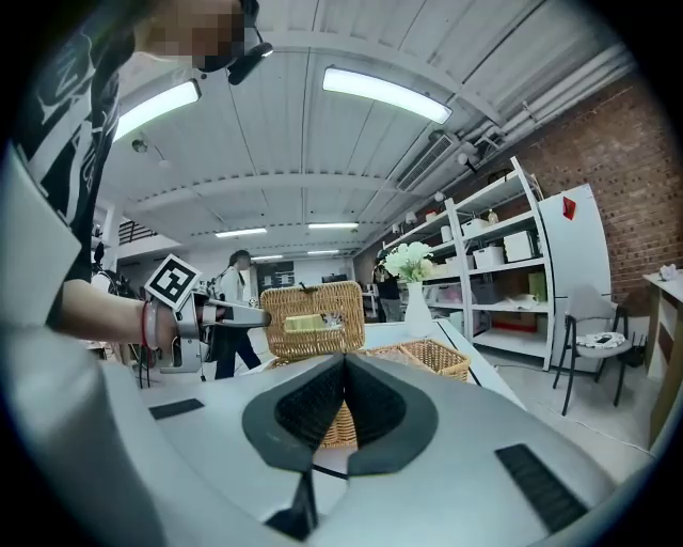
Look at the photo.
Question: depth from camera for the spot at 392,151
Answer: It's 80.3 in away.

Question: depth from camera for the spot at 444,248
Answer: It's 83.7 in away.

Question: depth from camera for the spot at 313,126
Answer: It's 60.3 in away.

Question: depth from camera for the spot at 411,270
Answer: It's 21.0 in away.

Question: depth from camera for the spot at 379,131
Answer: It's 66.2 in away.

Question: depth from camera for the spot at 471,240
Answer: It's 69.2 in away.

